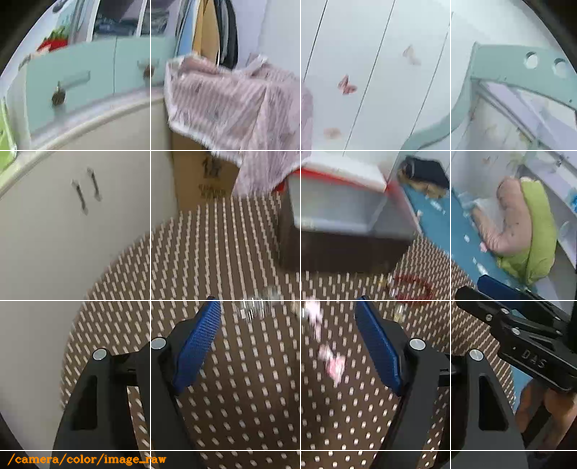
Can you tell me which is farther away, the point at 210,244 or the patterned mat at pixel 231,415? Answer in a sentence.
Of the pair the point at 210,244 and the patterned mat at pixel 231,415, the one farther out is the point at 210,244.
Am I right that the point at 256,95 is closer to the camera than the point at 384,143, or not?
Yes
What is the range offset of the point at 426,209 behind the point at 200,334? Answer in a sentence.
Subtracting the depth of the point at 200,334 from that of the point at 426,209 gives 100.2 cm.
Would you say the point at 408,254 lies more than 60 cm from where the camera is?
No
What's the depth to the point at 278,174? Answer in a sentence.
The distance between the lens and the point at 278,174 is 106.0 cm.
